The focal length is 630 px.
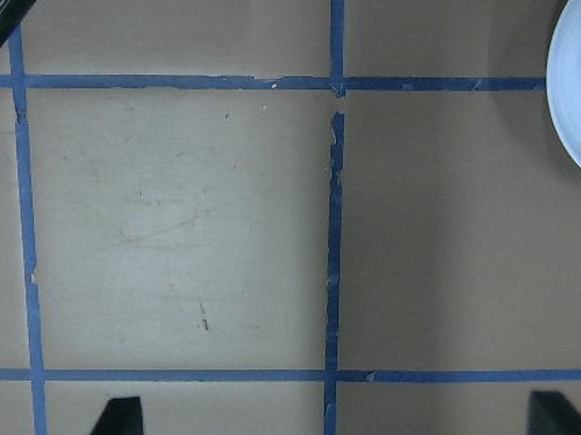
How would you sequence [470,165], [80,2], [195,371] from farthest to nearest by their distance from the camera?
[195,371] > [470,165] > [80,2]

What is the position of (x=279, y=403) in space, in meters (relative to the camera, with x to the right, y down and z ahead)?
(-0.009, 0.155, 0.535)

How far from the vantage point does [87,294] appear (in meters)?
0.509

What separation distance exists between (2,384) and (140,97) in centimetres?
26.6

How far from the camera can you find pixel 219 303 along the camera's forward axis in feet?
1.684

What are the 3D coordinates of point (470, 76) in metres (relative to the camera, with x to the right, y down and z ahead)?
(0.136, -0.107, 0.475)

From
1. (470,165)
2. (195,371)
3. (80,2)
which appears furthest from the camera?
(195,371)

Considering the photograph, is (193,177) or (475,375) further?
(475,375)

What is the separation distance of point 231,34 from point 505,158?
9.07 inches

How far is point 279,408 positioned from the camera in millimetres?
537

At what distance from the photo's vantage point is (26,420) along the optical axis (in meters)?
0.534

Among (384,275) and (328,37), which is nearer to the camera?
(328,37)

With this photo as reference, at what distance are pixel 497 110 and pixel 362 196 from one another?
12.1cm

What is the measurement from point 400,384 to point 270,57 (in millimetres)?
287

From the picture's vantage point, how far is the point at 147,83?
469 millimetres

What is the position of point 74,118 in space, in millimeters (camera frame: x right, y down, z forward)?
(-164, -75, 474)

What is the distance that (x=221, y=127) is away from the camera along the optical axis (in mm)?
479

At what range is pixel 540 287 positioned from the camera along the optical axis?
1.695 ft

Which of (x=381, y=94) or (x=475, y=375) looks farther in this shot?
(x=475, y=375)

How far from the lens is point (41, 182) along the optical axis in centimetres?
48.6

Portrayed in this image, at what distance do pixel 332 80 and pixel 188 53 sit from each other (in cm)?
11.0

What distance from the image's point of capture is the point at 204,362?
1.724 feet

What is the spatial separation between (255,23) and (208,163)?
0.366ft
